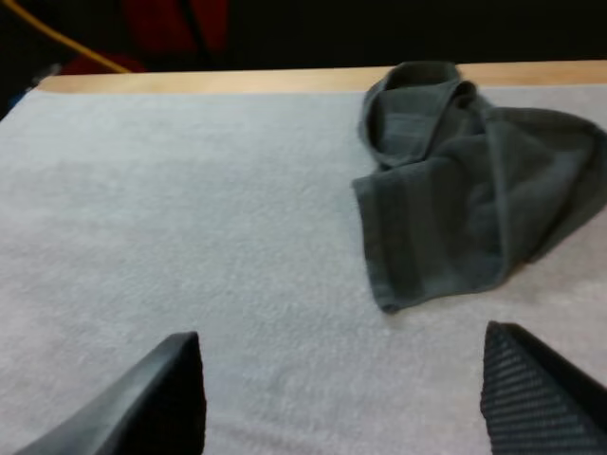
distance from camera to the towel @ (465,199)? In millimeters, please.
About 531 millimeters.
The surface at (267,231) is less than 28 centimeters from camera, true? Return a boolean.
false
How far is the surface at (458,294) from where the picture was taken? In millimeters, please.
Estimated at 500 millimeters.
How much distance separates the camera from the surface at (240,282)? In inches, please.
Its depth is about 22.4 inches.
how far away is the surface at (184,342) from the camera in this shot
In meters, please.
Looks like 0.107 meters.
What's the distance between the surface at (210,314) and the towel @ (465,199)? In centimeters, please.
26.1 centimeters
